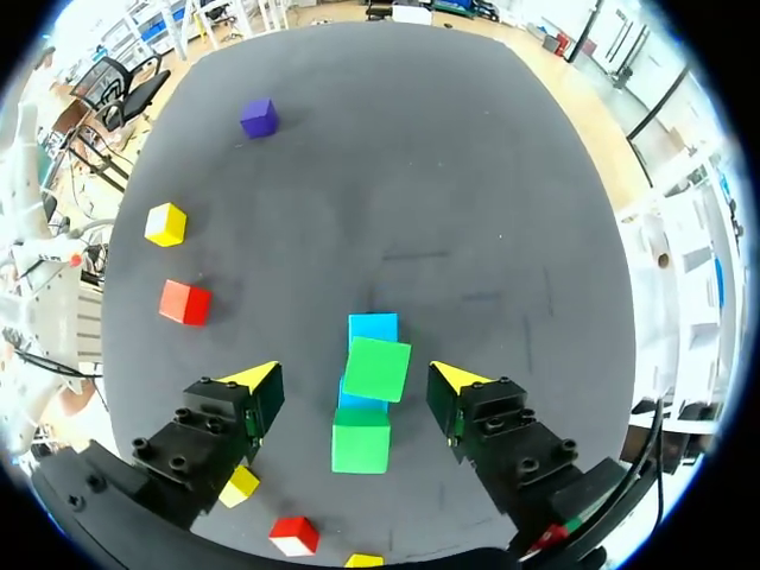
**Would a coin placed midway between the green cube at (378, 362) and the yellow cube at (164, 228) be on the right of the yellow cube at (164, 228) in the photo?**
yes

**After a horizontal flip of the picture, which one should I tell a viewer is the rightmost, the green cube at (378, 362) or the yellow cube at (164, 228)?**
the yellow cube

